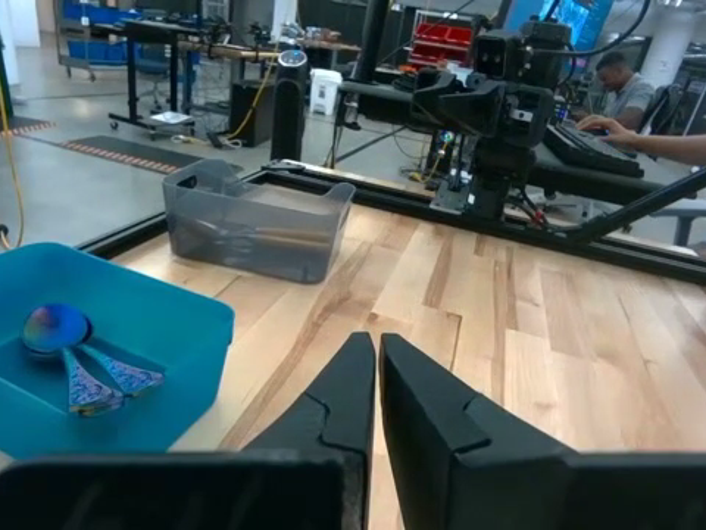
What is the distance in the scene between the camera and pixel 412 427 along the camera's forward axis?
77 millimetres

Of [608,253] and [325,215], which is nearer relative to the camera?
[325,215]

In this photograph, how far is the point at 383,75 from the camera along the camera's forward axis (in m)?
1.203

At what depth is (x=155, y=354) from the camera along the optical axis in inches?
13.69

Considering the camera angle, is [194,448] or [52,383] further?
[52,383]

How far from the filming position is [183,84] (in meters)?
4.687

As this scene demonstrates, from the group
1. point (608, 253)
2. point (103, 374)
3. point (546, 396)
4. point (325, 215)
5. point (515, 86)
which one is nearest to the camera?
point (103, 374)

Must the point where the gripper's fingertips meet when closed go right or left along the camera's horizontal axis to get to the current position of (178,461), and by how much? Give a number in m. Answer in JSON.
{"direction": "left", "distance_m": 0.018}

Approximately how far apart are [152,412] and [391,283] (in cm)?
33.2

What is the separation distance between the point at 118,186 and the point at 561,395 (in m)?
3.290

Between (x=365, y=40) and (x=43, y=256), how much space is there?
0.961m

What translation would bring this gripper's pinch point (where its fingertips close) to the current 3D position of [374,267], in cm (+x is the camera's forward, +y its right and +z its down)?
(46.4, 1.9, -1.7)

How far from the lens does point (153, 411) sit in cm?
25.0

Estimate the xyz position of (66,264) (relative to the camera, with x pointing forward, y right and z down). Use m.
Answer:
(0.352, -0.218, -0.001)

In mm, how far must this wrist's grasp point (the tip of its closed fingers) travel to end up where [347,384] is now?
33

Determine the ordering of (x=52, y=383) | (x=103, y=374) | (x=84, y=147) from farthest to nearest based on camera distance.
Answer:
1. (x=84, y=147)
2. (x=52, y=383)
3. (x=103, y=374)

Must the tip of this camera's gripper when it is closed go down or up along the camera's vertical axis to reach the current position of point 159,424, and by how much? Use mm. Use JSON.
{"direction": "down", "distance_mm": 69}

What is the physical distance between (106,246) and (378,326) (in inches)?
11.54

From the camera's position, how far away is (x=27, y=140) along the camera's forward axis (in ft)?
12.071

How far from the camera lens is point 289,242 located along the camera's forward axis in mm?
506

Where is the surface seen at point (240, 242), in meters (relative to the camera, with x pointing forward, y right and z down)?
(0.506, -0.121, -0.024)

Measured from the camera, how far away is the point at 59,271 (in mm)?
354

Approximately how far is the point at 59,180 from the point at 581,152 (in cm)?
315.7

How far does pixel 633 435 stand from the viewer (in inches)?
14.52

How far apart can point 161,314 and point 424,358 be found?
28.9cm

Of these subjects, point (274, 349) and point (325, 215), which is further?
point (325, 215)

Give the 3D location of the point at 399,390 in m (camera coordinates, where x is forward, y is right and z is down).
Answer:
(0.084, 0.008, 0.022)
